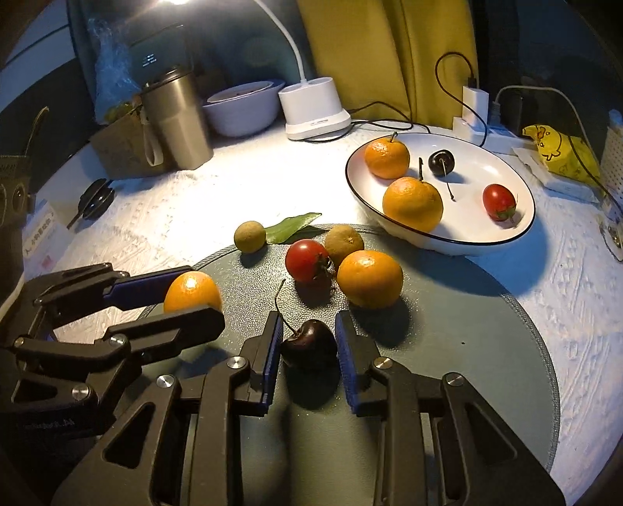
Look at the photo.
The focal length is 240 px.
Input: Given the location of the red cherry tomato at x=306, y=257, what camera-frame translation (left/right, up/down, forward/back) would bring the dark cherry at x=442, y=157 to it? No need to be exact.
Output: Left: 13 cm, down: 10 cm, back: 5 cm.
Input: Getting the red cherry tomato at x=306, y=257 to the white plate at x=466, y=231 means moving it which way on screen, right or left?
Output: Right.
Input: Is the red cherry tomato at x=306, y=257 narrow enough for the robot's fingers, which open to 5 cm?
Output: Yes.
